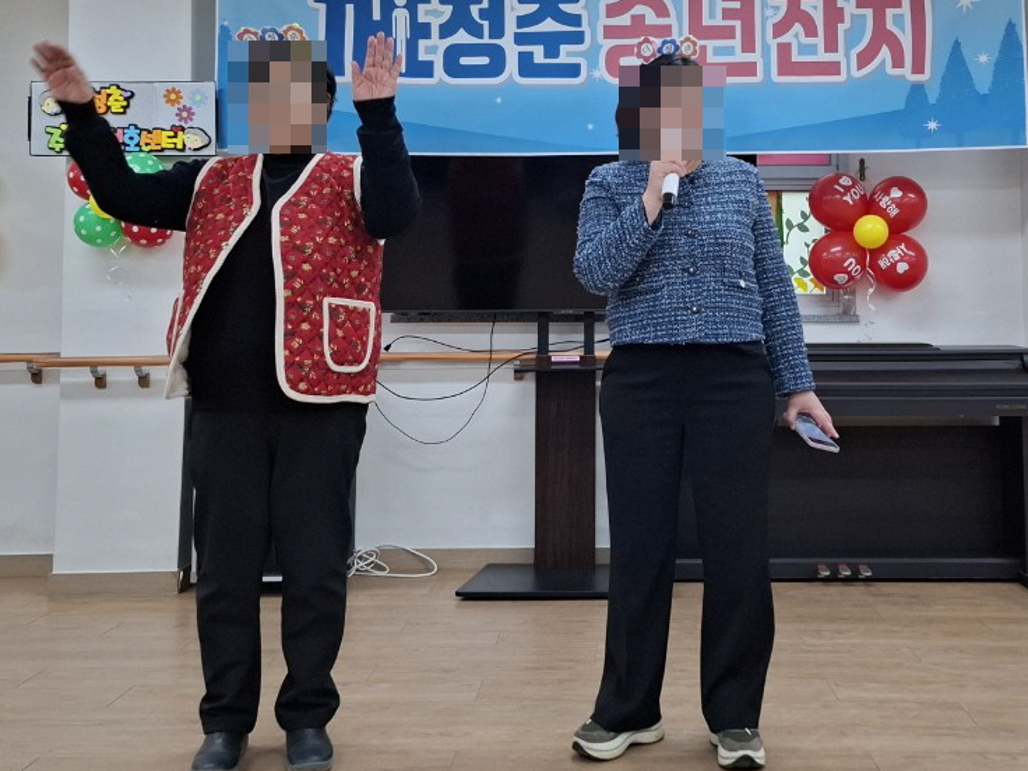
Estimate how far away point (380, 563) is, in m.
4.467
